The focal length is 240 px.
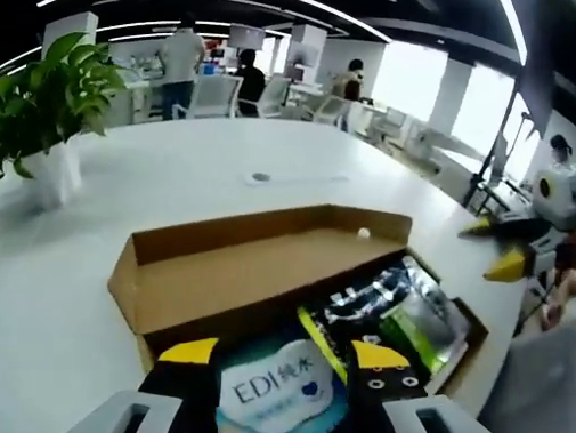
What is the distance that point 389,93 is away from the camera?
14.490 ft

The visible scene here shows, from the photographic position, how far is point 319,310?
0.191 metres

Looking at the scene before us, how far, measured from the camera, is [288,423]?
138 mm

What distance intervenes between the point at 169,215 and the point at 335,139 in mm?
813

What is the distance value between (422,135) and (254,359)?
4932 millimetres

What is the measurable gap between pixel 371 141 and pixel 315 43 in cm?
301.4

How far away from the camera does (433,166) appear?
3.832 meters

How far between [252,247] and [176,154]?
421 mm

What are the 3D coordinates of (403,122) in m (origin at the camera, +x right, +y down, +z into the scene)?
(2.086, -1.726, 3.795)

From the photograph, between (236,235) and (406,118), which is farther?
(406,118)

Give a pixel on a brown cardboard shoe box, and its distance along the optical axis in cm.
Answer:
[250,270], 23.2 cm

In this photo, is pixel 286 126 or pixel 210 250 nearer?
pixel 210 250

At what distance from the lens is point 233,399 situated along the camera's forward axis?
0.147m

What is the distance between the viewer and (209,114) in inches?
78.39

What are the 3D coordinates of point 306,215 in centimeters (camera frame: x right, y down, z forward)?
(2.8, -0.2, 37.3)

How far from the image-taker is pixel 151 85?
209.8 cm

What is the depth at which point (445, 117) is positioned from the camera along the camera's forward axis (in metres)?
3.605

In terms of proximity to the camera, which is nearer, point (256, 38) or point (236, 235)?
point (236, 235)
